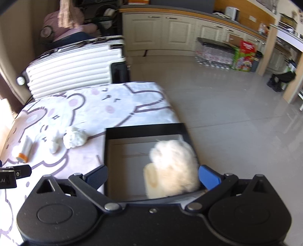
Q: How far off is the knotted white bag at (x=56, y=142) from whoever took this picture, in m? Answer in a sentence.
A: Seen from the camera, the knotted white bag at (x=56, y=142) lies at a depth of 0.345 m.
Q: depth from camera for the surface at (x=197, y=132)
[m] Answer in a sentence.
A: The surface at (x=197, y=132) lies at roughly 0.653 m from the camera.
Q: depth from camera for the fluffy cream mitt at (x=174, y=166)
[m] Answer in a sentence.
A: The estimated depth of the fluffy cream mitt at (x=174, y=166) from the camera is 0.266 m.
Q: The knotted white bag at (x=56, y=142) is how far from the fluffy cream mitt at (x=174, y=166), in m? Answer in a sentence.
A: Taking depth into account, the fluffy cream mitt at (x=174, y=166) and the knotted white bag at (x=56, y=142) are 0.343 m apart.
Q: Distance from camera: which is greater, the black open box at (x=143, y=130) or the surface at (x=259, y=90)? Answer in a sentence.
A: Between the black open box at (x=143, y=130) and the surface at (x=259, y=90), the more distant from the lens is the surface at (x=259, y=90).
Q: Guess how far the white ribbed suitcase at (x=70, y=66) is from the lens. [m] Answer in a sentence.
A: In this image, the depth of the white ribbed suitcase at (x=70, y=66) is roughly 0.456 m.
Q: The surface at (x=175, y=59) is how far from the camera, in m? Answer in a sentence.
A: In this image, the depth of the surface at (x=175, y=59) is roughly 1.273 m.
